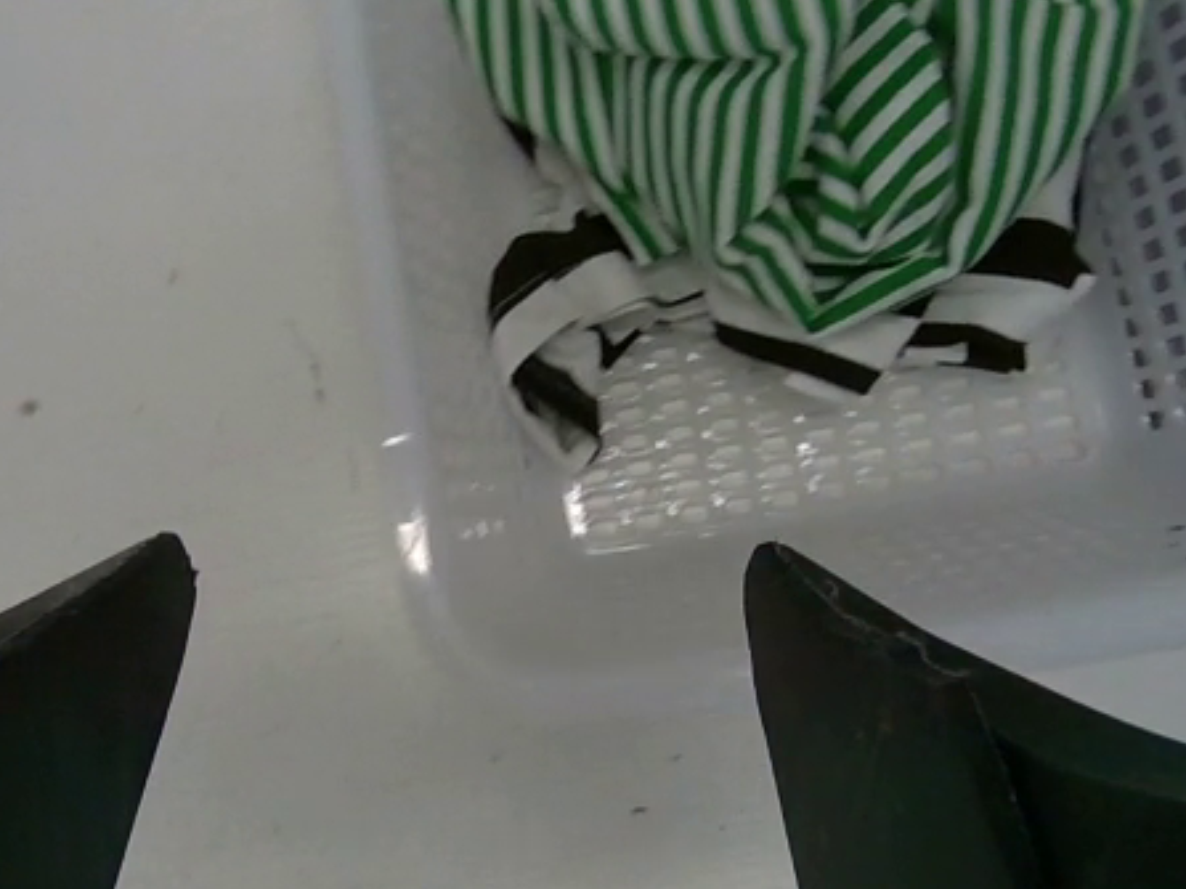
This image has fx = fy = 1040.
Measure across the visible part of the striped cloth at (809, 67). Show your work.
Physical span ≈ 19.1 cm
Edge pixels: (476, 67), (1128, 67)
Span in pixels = 1128 - 476 = 652 px
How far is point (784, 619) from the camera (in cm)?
13.0
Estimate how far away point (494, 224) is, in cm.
35.9
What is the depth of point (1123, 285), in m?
0.34
